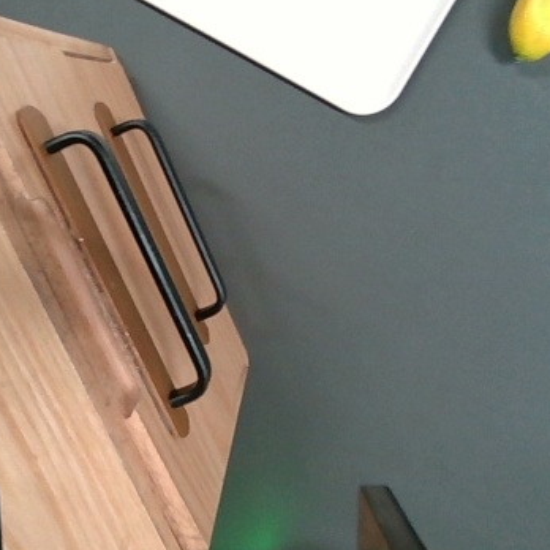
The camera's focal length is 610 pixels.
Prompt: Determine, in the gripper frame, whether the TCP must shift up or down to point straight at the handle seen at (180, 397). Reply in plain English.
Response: In gripper coordinates, pointing straight at the handle seen at (180, 397) requires the gripper to move down.

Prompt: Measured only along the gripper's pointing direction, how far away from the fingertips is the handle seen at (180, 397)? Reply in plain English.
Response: The remaining forward travel before the fingers are even with the handle seen at (180, 397) is 20.2 centimeters.

